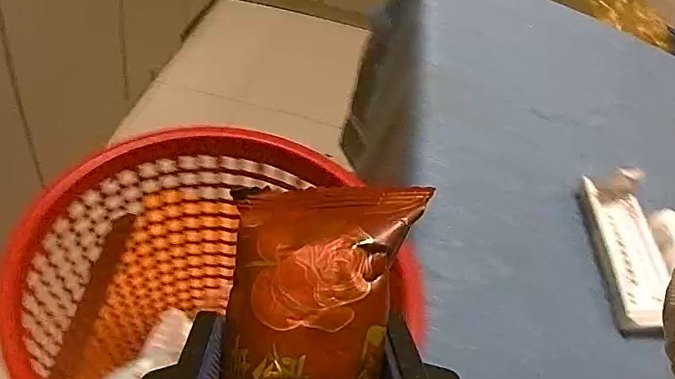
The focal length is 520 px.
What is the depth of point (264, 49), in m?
1.647
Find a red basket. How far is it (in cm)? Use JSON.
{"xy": [166, 177], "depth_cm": 31.3}
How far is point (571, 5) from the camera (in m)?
1.022
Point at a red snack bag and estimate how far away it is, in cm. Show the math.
Pixel: (305, 324)
Edges: (227, 319), (384, 339)
Apparent size = √((384 - 227)² + (339 - 319)²) = 158 px
Physical size ≈ 3.2 cm
Depth = focal length × physical size / apparent size = 520 × 3.2 / 158 = 10.5 cm
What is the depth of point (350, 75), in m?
1.619
